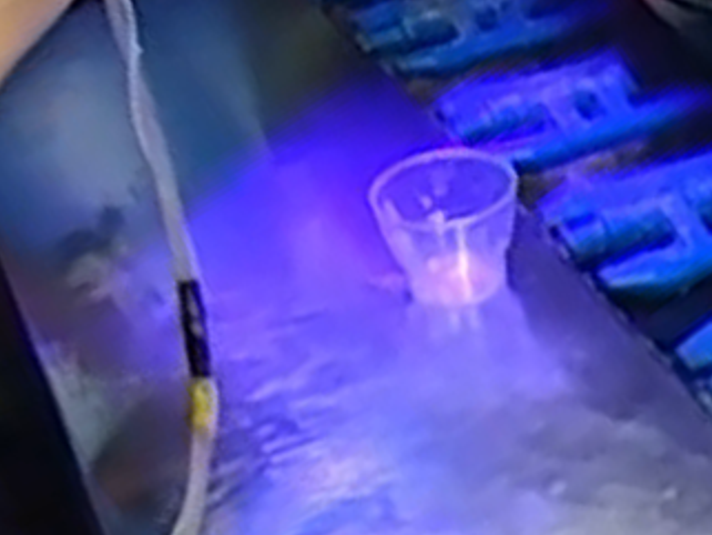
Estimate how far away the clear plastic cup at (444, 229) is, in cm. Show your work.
Edge pixels: (450, 147), (450, 311)
Physical size ≈ 7.5 cm
Size in pixels = 311 − 147 = 164 px
Focal length ≈ 1770 px
Distance from the camera = focal length × physical size ÷ size in pixels = 1770 × 7.5 ÷ 164 = 80.9 cm
